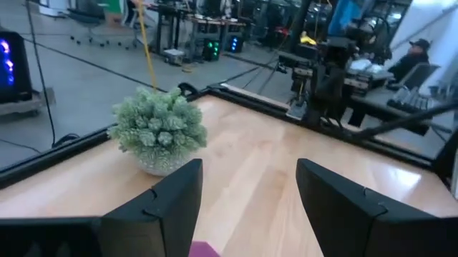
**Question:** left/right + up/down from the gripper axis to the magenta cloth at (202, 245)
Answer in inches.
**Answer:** Left: 1.6 inches; down: 6.0 inches.

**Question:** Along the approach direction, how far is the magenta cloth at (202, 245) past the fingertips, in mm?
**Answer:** About 100 millimeters.

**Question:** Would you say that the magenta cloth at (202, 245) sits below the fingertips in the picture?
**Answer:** Yes.

